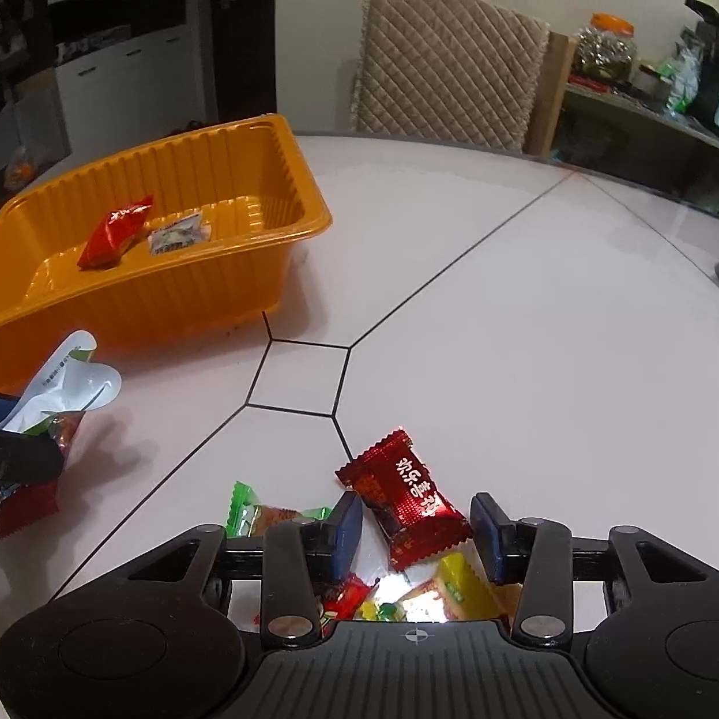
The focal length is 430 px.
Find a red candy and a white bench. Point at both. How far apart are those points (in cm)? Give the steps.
Red candy: pixel (410, 498), depth ≈ 14.4 cm
White bench: pixel (532, 346), depth ≈ 24.4 cm
Gap across the image ≈ 9.5 cm
Depth gap = 24.4 - 14.4 = 10.0 cm
Distance = √(gap across the image² + depth gap²) = √(9.5² + 10.0²) = 13.8 cm
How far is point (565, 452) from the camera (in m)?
0.201
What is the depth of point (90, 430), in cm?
18.0
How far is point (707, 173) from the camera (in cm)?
90.4
